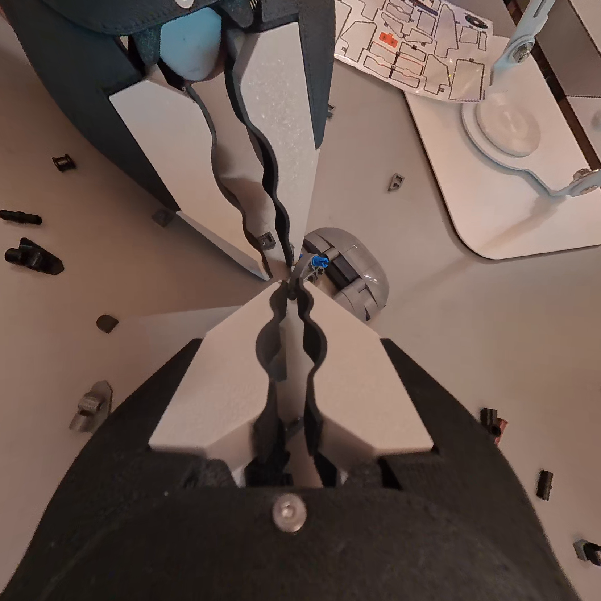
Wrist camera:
<question>Which is closer to where the photo was taken from, point column 314, row 295 or point column 391, row 38?</question>
<answer>Point column 314, row 295.</answer>
<question>Which is closer to where the photo was taken from, point column 581, row 497 or point column 274, row 312?</question>
<answer>Point column 274, row 312.</answer>
<question>Which is closer to where the photo was taken from, point column 184, row 74 or point column 450, row 421?</question>
<answer>Point column 450, row 421.</answer>
<question>So how far away from us is point column 85, row 45 in this picture?</question>
<answer>8.3 cm or so.</answer>
